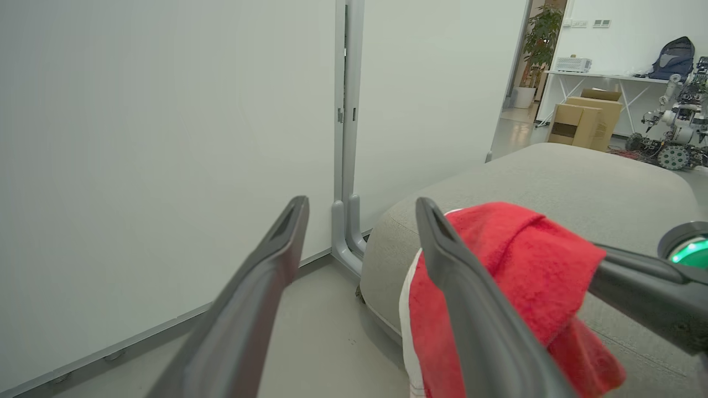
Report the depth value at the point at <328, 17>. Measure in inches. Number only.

22.8

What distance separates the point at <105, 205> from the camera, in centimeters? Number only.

43.0

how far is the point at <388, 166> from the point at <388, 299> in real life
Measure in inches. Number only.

18.4

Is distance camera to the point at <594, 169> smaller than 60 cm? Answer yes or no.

No

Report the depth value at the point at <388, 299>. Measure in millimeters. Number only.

535

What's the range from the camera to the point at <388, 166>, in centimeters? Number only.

89.4

